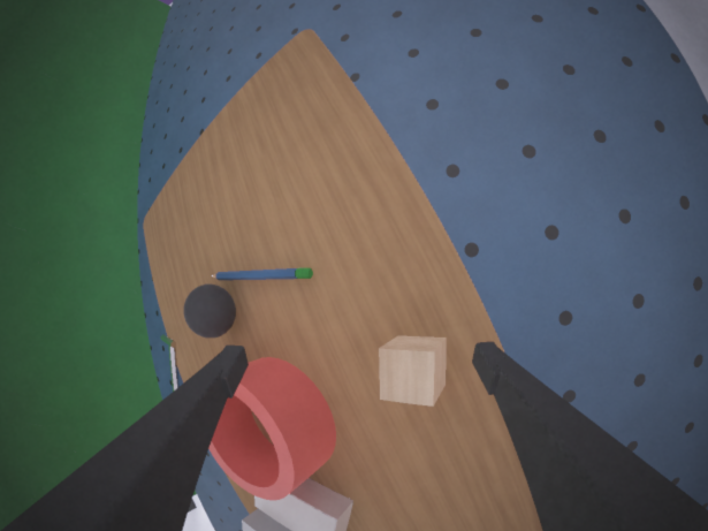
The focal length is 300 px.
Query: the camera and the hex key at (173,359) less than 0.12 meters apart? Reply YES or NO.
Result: NO
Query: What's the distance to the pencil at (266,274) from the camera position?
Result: 0.205 meters
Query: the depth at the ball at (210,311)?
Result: 0.198 meters
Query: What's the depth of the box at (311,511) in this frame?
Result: 0.170 meters
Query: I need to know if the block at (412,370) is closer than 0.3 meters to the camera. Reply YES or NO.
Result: YES
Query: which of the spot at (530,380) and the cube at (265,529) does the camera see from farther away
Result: the cube at (265,529)
